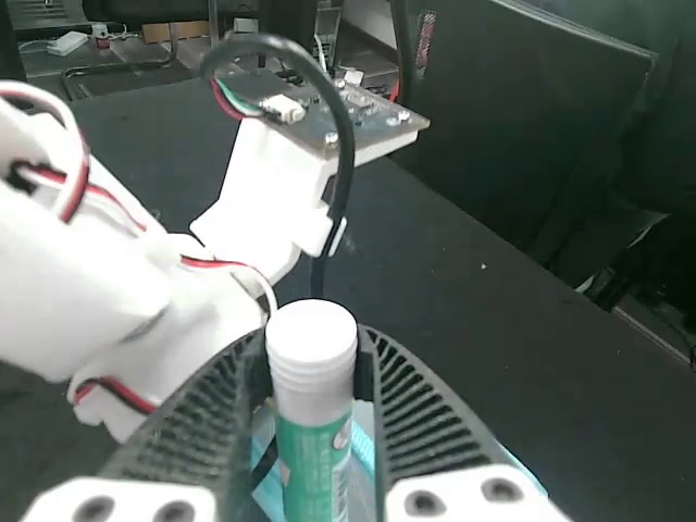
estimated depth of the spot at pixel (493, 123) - 66 centimetres
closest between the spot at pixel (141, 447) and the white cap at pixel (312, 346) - The spot at pixel (141, 447)
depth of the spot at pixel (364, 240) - 46 centimetres
